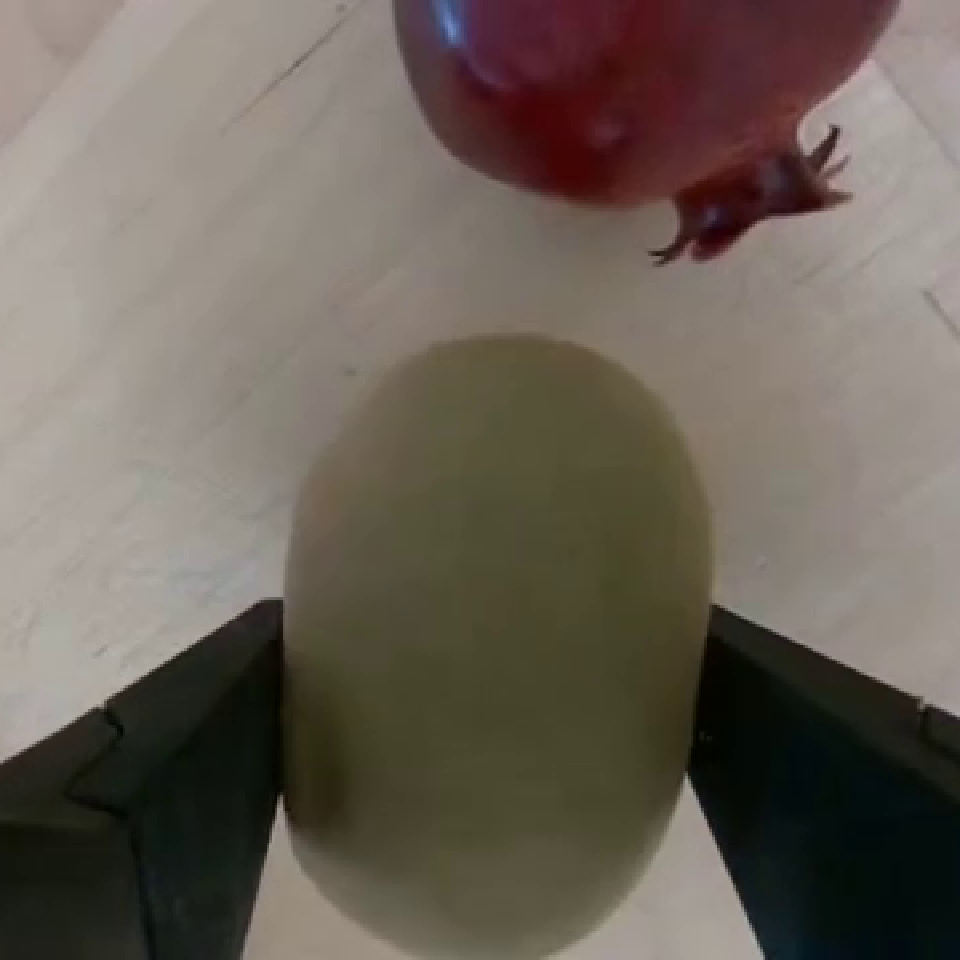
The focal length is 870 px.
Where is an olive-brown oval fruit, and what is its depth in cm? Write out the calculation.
Position in the image: (494, 628)
Edge pixels: (286, 646), (702, 646)
Size in pixels = 702 - 286 = 416 px
Real size ~ 4.2 cm
Depth = focal length * real size / size in pixels = 870 * 4.2 / 416 = 8.8 cm
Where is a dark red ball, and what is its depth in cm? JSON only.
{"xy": [641, 94], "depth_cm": 7.1}
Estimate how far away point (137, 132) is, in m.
0.115
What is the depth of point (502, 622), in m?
0.082
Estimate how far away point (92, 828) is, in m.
0.054
